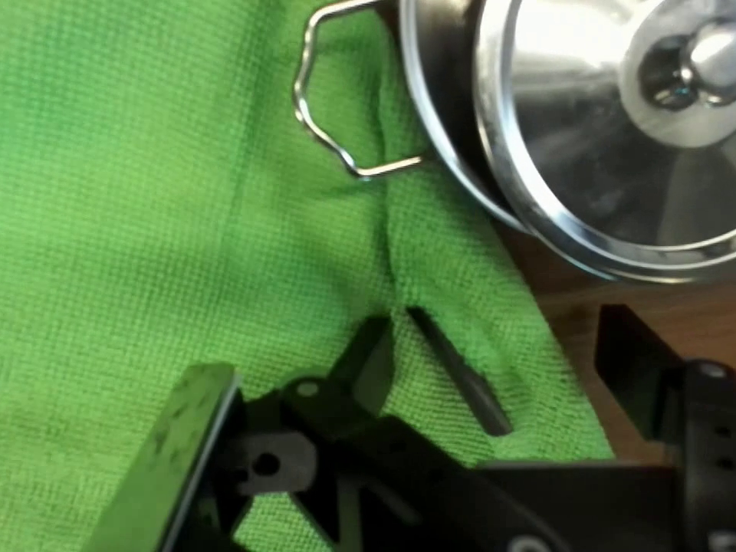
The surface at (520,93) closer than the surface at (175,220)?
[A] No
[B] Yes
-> B
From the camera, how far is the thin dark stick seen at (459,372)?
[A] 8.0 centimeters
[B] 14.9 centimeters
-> B
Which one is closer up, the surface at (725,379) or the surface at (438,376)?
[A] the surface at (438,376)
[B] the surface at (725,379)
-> B
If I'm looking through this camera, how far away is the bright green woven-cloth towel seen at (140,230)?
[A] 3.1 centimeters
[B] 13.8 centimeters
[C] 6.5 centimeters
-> B
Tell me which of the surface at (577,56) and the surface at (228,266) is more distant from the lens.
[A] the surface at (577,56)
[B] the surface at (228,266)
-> B
